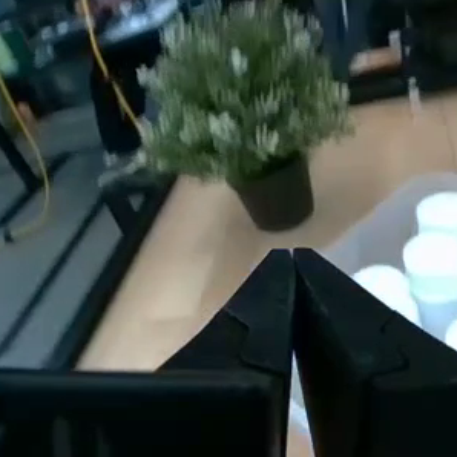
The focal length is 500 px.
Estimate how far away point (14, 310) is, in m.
1.967
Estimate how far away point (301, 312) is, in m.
0.087
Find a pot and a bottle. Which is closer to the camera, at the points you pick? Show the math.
Pot: pixel (278, 193), depth: about 45.6 cm
Bottle: pixel (434, 259), depth: about 30.2 cm
Depths: 30.2 < 45.6
Closer to the camera: bottle
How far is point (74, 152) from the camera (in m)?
3.145
